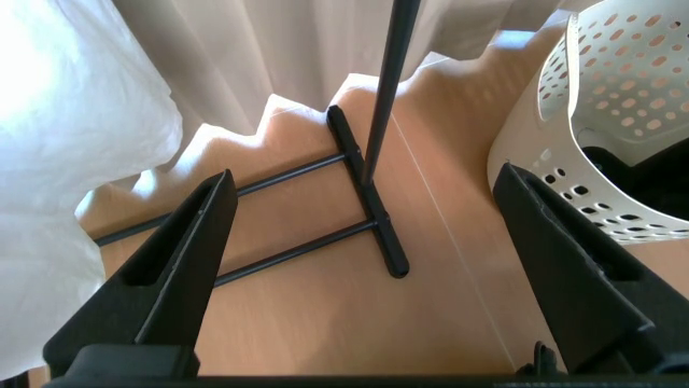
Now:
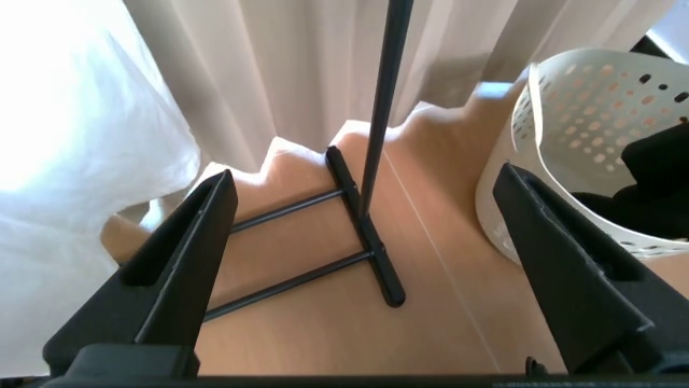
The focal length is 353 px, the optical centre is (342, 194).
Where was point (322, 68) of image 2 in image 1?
[320, 18]
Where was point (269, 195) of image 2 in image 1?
[267, 159]
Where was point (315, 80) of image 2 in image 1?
[313, 32]
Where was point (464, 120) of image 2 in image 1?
[479, 73]
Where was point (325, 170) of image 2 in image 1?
[327, 132]
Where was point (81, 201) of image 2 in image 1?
[49, 182]
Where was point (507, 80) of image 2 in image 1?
[530, 28]
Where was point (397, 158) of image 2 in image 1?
[403, 117]
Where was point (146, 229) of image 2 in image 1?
[139, 195]
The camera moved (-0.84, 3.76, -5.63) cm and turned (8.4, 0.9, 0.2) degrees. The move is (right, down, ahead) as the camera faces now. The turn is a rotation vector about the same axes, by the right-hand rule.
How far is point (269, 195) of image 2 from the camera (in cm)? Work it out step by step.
In image 1: (267, 159)
Lens distortion: small
With the camera's turn undone = (267, 159) rotated by (-8.4, -0.9, -0.2) degrees = (261, 211)
Parallax in y = 211 - 195 = 16 px
Pixels from centre = 211 - 194 = 17 px
Depth = (focal length · move down - pixels from centre · move ahead) / parallax = (353 · 3.76 - 17 · (-5.63)) / 16 = (1327.28 - (-95.71)) / 16 = 1422.99 / 16 = 88.9 cm
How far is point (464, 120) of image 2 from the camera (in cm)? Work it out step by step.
In image 1: (479, 73)
Lens distortion: small
With the camera's turn undone = (479, 73) rotated by (-8.4, -0.9, -0.2) degrees = (467, 129)
Parallax in y = 129 - 120 = 9 px, too small to triangulate
Depth ≈ 101.4 cm
